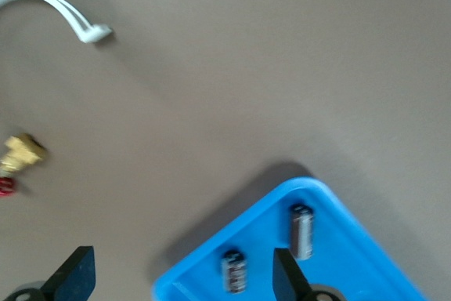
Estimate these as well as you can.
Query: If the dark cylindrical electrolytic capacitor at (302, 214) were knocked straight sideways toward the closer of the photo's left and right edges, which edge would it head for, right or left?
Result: Right.
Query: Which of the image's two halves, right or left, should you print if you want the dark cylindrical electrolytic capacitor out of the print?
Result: Left.
